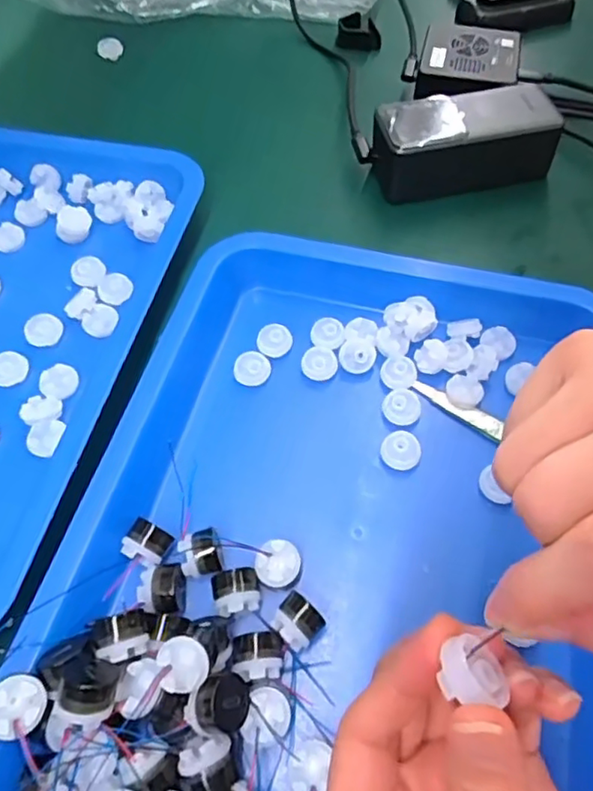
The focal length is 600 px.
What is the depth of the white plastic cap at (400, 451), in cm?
32.7
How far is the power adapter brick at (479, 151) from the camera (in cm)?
44.6
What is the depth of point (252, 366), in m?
0.351
